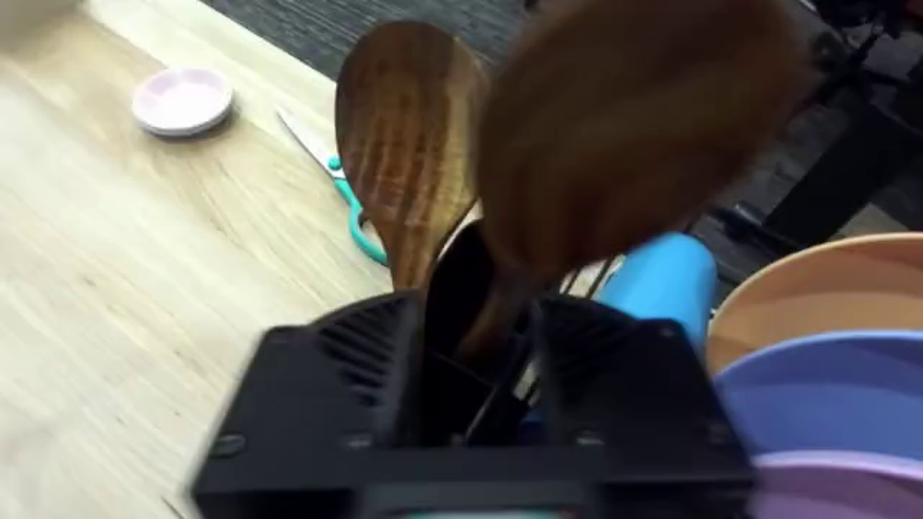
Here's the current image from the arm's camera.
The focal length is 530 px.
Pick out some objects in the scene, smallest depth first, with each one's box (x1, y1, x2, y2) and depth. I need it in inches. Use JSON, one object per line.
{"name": "wooden spoon", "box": [336, 22, 486, 290], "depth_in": 7.8}
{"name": "purple bowl", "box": [750, 451, 923, 519], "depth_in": 7.9}
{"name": "blue bowl", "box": [715, 330, 923, 460], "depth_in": 8.8}
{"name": "orange bowl", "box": [707, 232, 923, 373], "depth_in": 10.0}
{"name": "blue cup", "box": [597, 232, 717, 355], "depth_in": 12.0}
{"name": "teal scissors", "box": [277, 108, 387, 267], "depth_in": 17.6}
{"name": "small pink plate", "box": [133, 68, 234, 137], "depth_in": 18.0}

